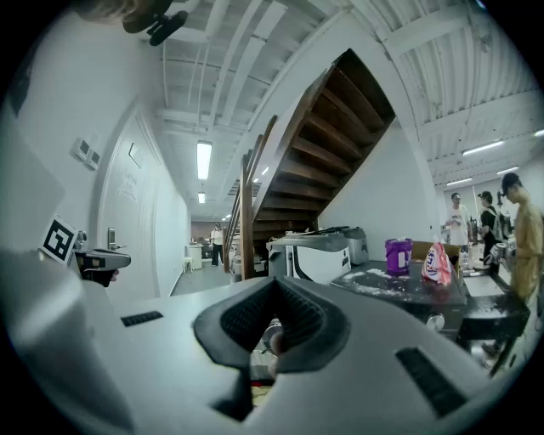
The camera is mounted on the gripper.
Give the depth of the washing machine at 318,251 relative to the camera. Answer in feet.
~2.7 feet
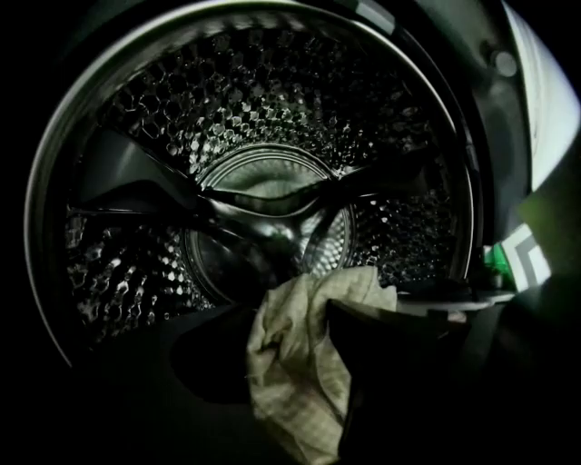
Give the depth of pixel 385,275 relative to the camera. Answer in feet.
~1.1 feet
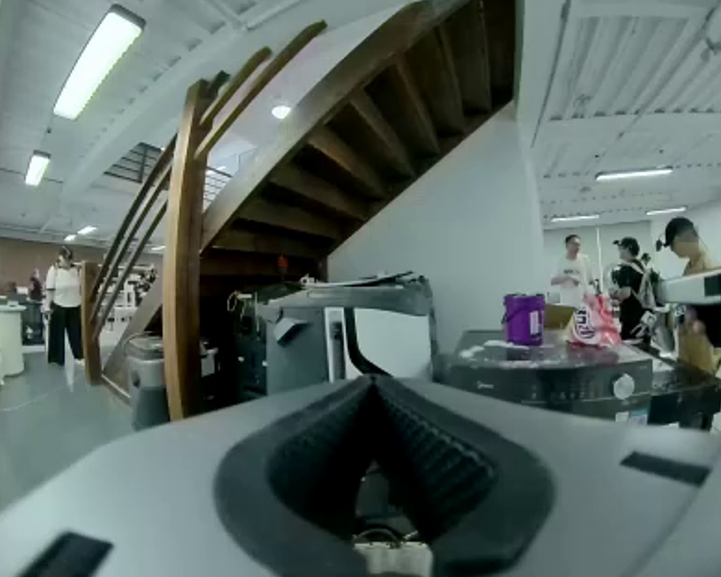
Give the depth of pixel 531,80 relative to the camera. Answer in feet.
~4.3 feet
